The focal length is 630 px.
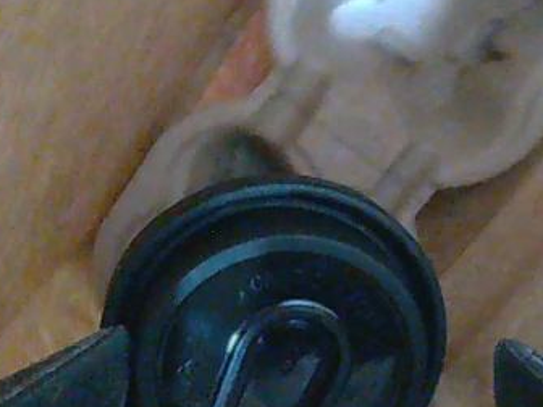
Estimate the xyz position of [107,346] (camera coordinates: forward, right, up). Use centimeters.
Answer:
(13.6, -3.5, -3.1)

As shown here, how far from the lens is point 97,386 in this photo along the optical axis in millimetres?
130

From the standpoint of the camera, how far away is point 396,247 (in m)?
0.155

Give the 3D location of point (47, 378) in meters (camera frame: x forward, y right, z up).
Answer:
(0.110, -0.038, -0.030)

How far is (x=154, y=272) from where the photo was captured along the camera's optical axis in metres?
0.150

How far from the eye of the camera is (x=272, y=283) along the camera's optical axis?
145 millimetres

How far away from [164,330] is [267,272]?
0.027 meters

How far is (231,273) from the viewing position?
143mm

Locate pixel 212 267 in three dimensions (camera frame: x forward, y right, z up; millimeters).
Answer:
(142, -13, -14)

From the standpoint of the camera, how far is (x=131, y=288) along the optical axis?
0.151m

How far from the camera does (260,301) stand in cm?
14.7

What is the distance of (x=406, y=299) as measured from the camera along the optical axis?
5.82 inches

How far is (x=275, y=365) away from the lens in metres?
0.152
